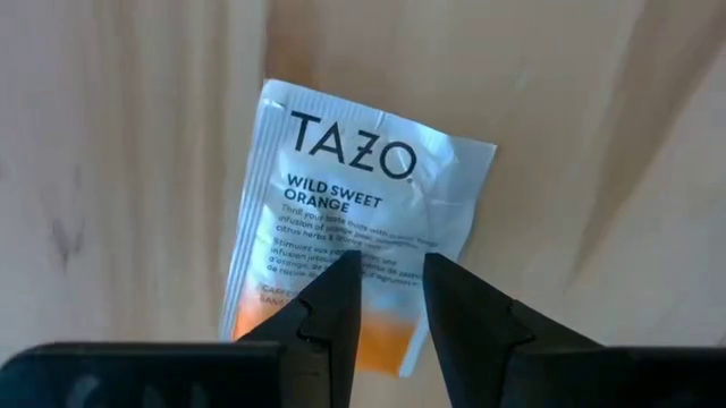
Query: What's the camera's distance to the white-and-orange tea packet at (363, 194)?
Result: It's roughly 10.3 centimetres from the lens.
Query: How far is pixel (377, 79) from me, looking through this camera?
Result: Somewhere near 9.4 centimetres.
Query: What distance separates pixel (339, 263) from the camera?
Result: About 9.4 centimetres.
